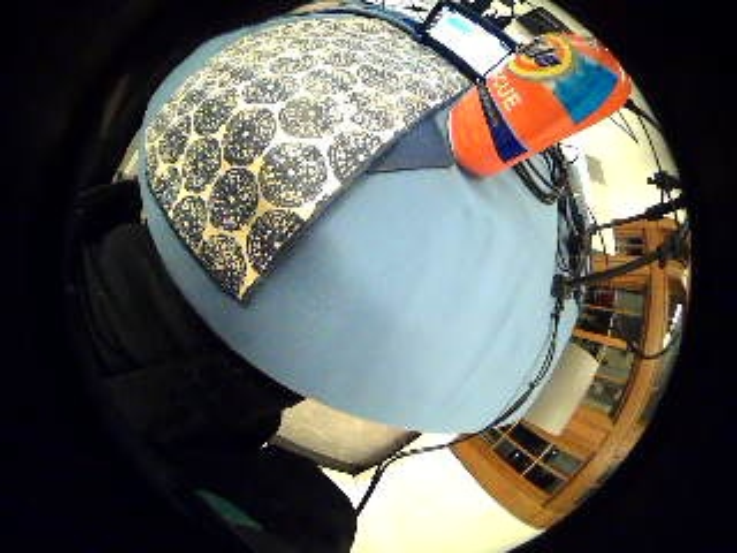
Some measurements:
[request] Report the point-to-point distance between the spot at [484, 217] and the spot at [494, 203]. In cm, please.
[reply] 2.2 cm
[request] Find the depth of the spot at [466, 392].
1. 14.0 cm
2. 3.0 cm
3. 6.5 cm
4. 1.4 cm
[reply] 1
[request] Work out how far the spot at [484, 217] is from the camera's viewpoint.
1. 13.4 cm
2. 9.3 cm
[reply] 1
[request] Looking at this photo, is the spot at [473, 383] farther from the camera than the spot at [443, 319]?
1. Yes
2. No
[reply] 1
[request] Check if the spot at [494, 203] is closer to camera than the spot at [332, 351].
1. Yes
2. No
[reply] 2
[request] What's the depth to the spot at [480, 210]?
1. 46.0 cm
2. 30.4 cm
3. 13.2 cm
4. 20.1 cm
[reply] 3
